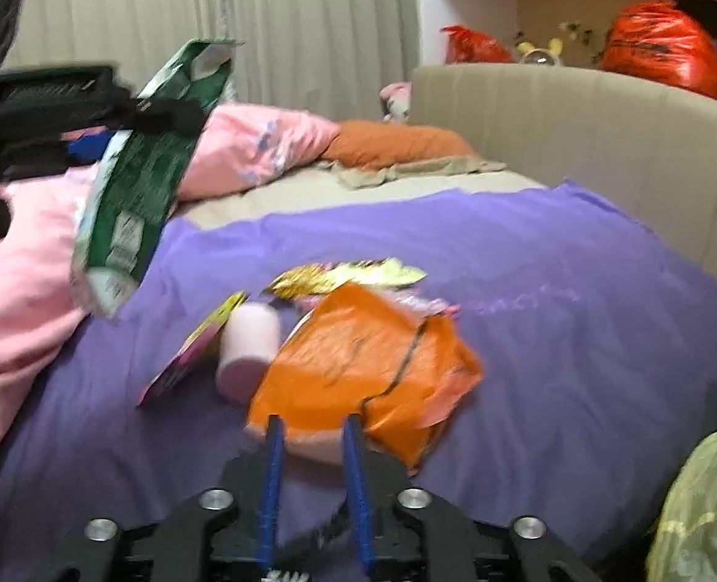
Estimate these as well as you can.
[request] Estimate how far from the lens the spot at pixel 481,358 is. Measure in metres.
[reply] around 0.299 metres
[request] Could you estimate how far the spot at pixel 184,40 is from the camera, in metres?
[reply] around 1.543 metres
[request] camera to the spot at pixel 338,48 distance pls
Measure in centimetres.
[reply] around 188.6 centimetres
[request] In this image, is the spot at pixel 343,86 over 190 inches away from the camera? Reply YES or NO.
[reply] NO
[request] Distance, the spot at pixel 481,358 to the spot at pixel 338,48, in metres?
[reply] around 2.176 metres
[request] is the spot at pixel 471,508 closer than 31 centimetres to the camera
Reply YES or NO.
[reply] YES
